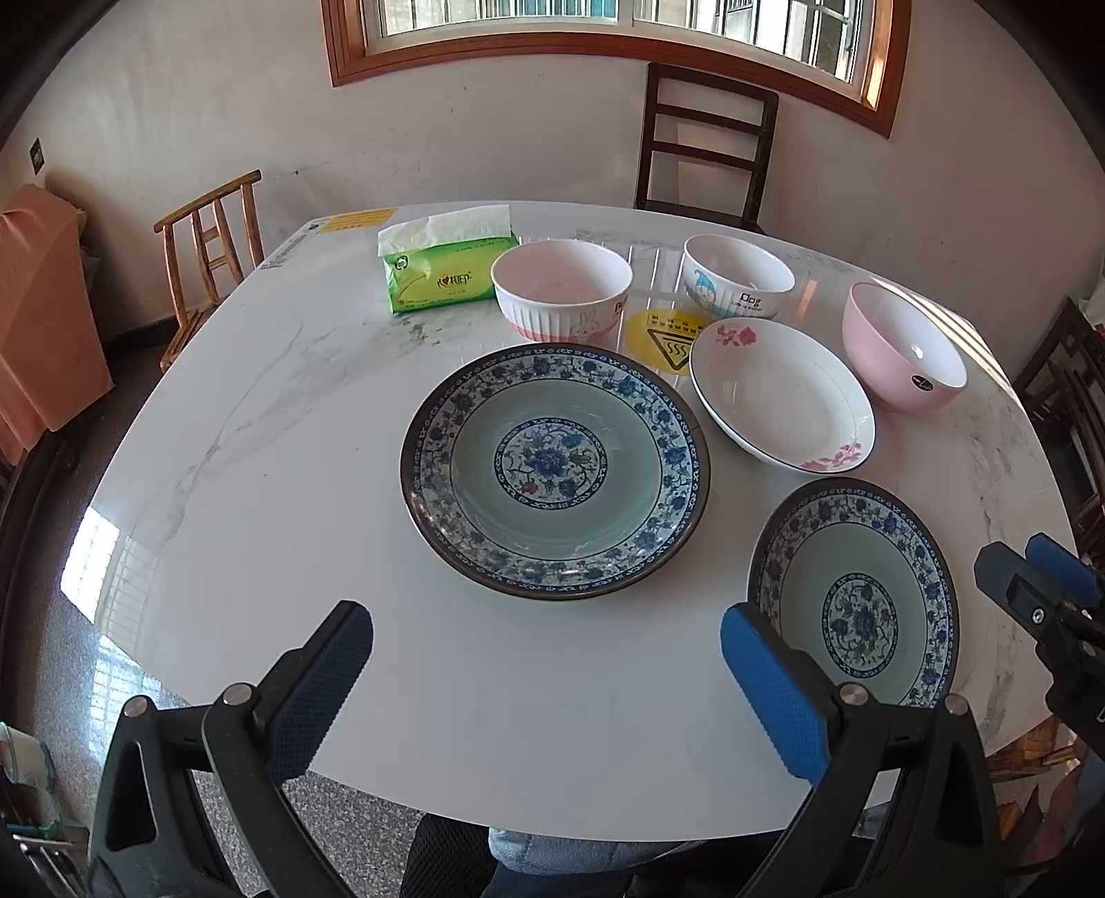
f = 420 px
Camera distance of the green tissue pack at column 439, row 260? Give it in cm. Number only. 34.4
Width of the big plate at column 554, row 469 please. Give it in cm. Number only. 19.4
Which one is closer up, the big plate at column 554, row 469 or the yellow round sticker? big plate
